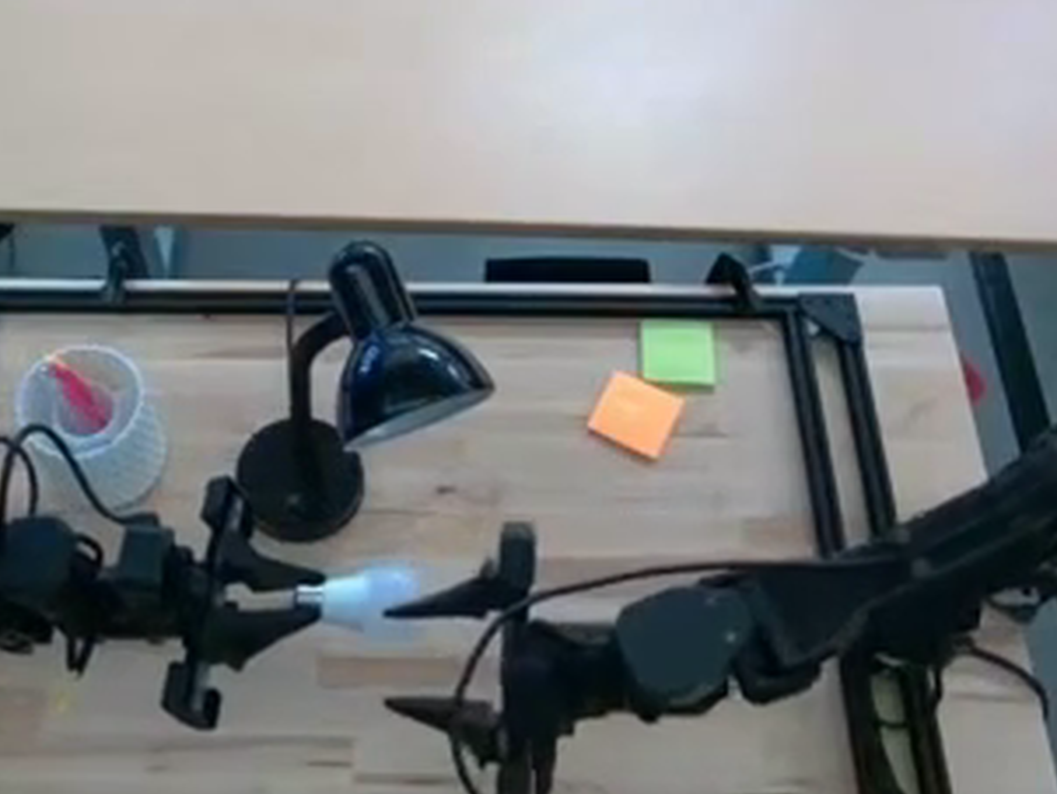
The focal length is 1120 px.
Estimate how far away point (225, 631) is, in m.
0.774
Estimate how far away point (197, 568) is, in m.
0.817
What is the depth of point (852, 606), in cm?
67.1
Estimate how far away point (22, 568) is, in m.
0.758
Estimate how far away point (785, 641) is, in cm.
67.5
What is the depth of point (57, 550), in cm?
76.3
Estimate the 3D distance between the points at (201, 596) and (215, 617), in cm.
3.0
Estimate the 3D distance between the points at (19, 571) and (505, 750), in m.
0.348
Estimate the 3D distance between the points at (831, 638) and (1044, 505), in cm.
14.2
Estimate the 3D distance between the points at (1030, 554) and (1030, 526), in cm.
15.4
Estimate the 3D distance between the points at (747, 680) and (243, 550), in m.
0.352
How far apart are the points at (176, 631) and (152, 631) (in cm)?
2.0
